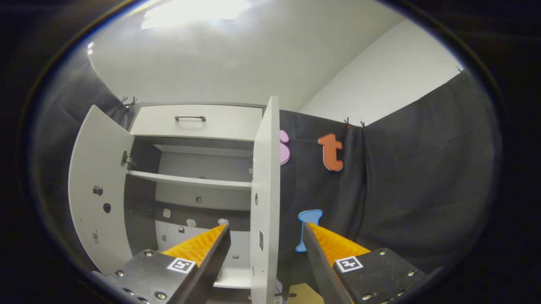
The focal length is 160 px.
> What's the as-the-crow-flies distance from the cabinet at (189, 180) to the handle at (189, 118)?
The distance of the cabinet at (189, 180) from the handle at (189, 118) is about 0.23 m.
> What distance is the cabinet at (189, 180) from the camera at?
Relative to the camera, the cabinet at (189, 180) sits at a depth of 0.40 m.
> What's the camera's distance to the handle at (189, 118)?
The camera is separated from the handle at (189, 118) by 0.45 m.
> Which is at less depth: the surface at (246, 110) or the surface at (282, 96)?
Between the surface at (246, 110) and the surface at (282, 96), the one that comes first in depth is the surface at (246, 110).
> depth from camera for the surface at (317, 158)
Seen from the camera, the surface at (317, 158) lies at a depth of 0.83 m.
> Is the separation between the surface at (194, 230) and the camera under 0.4 m? Answer yes or no.
No.
> the surface at (367, 238) or the surface at (159, 123) nearer to camera
Measured from the camera, the closer of the surface at (367, 238) and the surface at (159, 123) is the surface at (159, 123).
